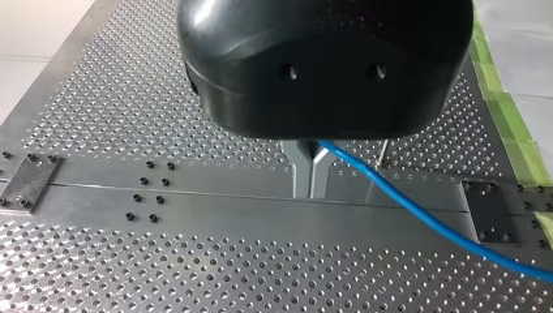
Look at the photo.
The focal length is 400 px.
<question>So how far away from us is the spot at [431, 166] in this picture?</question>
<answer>586 mm</answer>
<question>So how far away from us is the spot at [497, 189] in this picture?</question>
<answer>557 mm</answer>
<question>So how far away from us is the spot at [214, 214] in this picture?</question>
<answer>524 mm</answer>
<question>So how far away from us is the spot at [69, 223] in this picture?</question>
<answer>510 mm</answer>
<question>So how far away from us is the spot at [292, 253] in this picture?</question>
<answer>488 mm</answer>
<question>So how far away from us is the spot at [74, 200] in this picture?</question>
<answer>533 mm</answer>
